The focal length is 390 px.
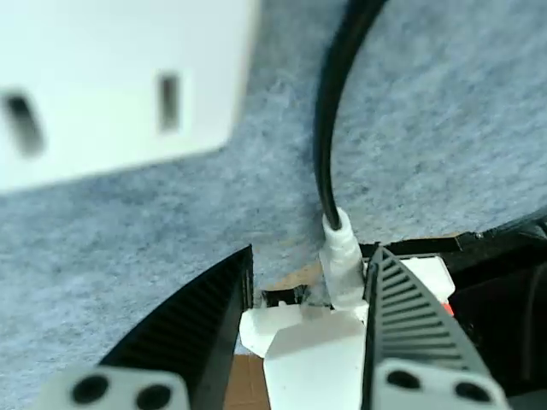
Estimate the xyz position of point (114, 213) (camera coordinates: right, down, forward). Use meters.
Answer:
(-0.037, 0.002, 0.090)

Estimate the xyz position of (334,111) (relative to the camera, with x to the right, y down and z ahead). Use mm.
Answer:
(12, -18, 72)

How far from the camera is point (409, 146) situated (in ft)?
0.305

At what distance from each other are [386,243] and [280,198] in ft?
0.210

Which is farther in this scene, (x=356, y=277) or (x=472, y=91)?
(x=356, y=277)

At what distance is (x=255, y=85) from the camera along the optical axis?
6.6 centimetres

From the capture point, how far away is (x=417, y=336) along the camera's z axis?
87 mm

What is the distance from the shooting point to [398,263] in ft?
0.368

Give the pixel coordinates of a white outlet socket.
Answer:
[112,81]

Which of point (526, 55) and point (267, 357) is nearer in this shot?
point (526, 55)

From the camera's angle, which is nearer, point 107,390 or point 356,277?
point 107,390

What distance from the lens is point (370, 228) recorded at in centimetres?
13.0

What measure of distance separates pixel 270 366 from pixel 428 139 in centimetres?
9.2

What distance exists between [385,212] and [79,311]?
0.112 metres

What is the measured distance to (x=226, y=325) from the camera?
10.1 centimetres

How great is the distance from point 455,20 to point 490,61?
0.050 ft

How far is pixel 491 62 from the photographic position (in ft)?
0.244

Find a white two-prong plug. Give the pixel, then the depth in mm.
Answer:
[341,267], 117 mm

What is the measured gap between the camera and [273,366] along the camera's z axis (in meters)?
0.135
